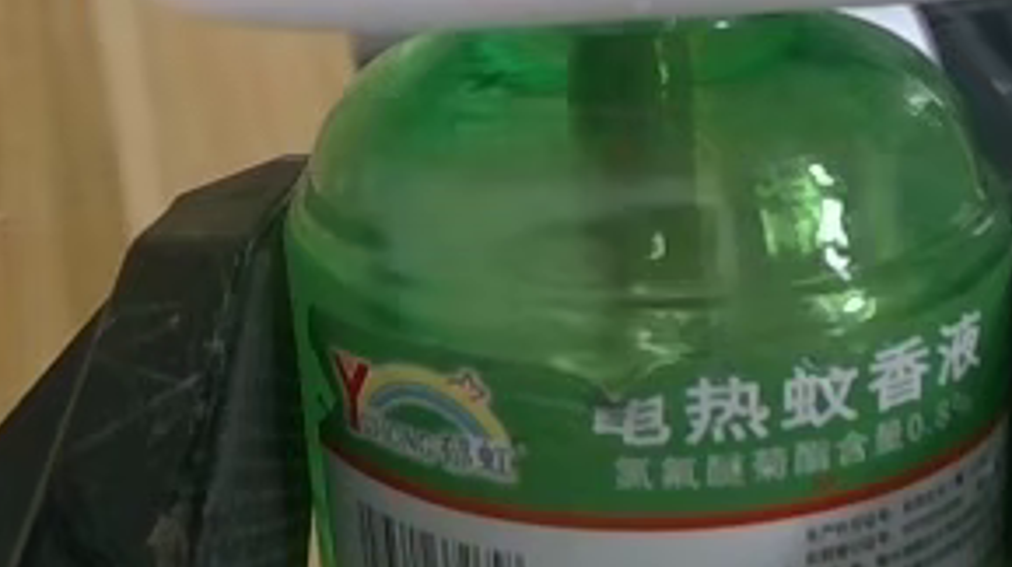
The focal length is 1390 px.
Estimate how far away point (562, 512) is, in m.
0.069
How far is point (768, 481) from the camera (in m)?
0.068
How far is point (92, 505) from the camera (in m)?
0.062
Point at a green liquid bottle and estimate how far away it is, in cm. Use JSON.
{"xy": [656, 292], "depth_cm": 6.8}
